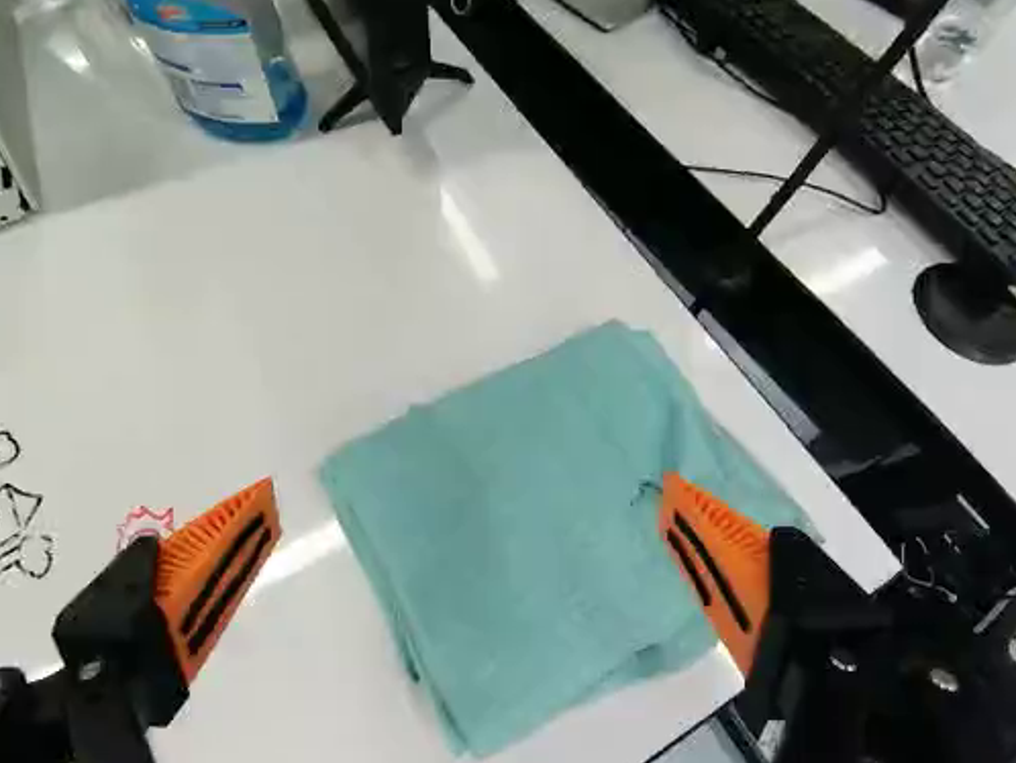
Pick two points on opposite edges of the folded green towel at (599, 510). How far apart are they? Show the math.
Actual size ≈ 25.0 cm
Edge pixels: (385, 612), (741, 444)
Size in the image = sqrt((741 - 385)^2 + (612 - 444)^2) = 394 px
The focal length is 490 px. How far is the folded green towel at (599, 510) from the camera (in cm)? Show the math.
Depth = focal length * actual size / size in the image = 490 * 25.0 / 394 = 31.1 cm
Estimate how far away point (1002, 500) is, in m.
0.317
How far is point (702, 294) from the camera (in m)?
0.406
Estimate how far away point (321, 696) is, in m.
0.269
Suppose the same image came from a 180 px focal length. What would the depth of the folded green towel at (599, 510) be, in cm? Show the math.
Depth = focal length * actual size / size in the image = 180 * 25.0 / 394 = 11.4 cm
